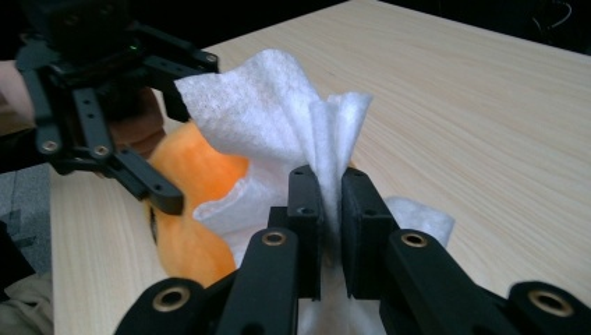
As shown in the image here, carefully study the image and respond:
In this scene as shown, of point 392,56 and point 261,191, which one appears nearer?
point 261,191

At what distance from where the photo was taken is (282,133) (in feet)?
0.37

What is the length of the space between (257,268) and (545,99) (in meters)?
0.39

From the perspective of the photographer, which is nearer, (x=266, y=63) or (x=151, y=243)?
(x=266, y=63)

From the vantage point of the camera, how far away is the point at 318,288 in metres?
0.08

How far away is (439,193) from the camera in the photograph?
0.24 m

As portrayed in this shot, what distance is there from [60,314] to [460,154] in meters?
0.34

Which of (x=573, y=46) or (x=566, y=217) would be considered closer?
(x=566, y=217)

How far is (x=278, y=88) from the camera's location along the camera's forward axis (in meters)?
0.12

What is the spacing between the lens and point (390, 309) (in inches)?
2.67

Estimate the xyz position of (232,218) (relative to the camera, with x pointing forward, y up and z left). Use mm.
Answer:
(112, -19, 23)

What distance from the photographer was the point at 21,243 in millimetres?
1098

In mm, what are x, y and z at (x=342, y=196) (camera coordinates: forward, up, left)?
(94, -9, -14)

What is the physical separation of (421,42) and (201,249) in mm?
451

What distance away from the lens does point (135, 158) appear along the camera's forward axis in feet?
0.49

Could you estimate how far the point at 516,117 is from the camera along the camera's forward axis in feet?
0.99

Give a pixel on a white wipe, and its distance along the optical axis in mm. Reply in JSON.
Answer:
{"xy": [279, 126], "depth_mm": 113}

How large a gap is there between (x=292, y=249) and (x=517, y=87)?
1.278 feet
